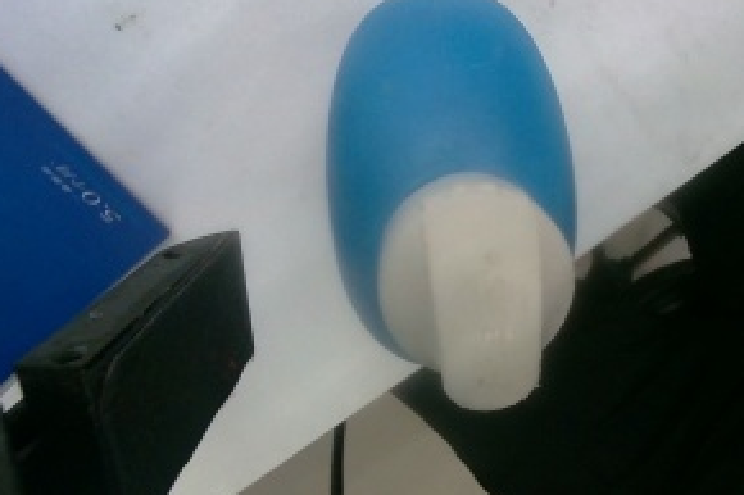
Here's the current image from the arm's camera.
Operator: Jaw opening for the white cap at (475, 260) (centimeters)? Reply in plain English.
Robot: The width across the white cap at (475, 260) works out to 3.4 centimeters.
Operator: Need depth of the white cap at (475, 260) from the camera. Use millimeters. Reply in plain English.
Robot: The white cap at (475, 260) lies at roughly 87 millimeters from the camera.
